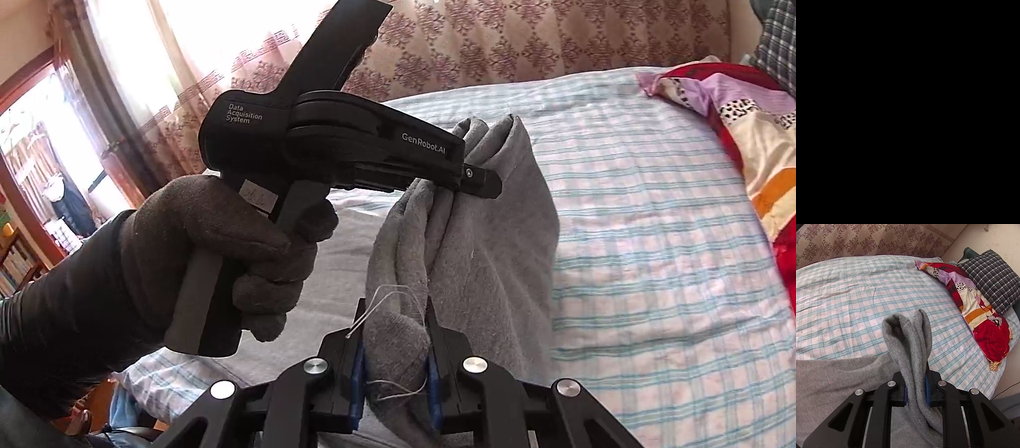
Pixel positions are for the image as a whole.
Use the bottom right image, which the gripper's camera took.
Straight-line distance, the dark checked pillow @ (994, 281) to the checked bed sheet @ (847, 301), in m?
0.734 meters
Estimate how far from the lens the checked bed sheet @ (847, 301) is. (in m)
0.256 meters
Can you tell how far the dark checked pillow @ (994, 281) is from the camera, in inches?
16.0 inches
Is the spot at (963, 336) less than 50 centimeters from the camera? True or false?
true
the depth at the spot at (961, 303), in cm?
38.4 centimeters
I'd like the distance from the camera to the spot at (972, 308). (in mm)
382 millimeters
